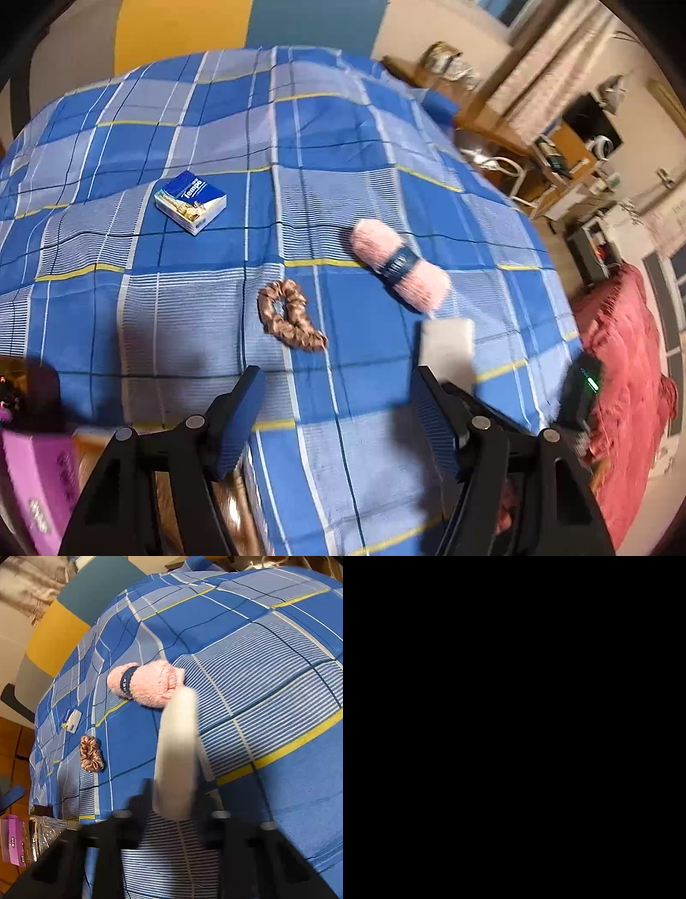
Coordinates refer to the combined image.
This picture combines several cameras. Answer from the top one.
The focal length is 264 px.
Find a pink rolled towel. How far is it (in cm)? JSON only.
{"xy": [398, 265], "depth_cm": 26.8}
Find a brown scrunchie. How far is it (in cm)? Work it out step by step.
Location: (289, 314)
Endpoints: (269, 283), (304, 350)
Apparent size = sqrt((304 - 269)^2 + (350 - 283)^2) = 76 px
Actual size: about 6.9 cm
Distance from the camera = focal length * actual size / apparent size = 264 * 6.9 / 76 = 24.0 cm
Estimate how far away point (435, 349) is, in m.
0.260
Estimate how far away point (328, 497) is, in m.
0.186
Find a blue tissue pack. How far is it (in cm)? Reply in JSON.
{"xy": [190, 200], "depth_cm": 23.2}
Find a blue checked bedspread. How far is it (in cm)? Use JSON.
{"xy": [351, 141], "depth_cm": 34.5}
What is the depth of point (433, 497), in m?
0.207
